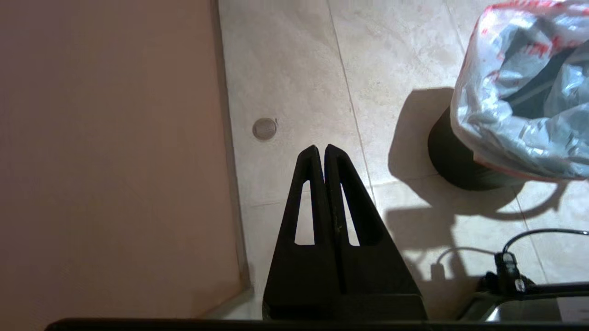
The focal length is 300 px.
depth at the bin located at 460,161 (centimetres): 57
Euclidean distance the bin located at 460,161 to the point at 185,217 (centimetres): 51
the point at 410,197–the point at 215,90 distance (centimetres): 50
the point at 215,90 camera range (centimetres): 67
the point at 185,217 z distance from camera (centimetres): 44
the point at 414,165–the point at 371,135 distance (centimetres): 12
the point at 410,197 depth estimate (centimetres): 67
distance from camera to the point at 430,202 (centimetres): 66
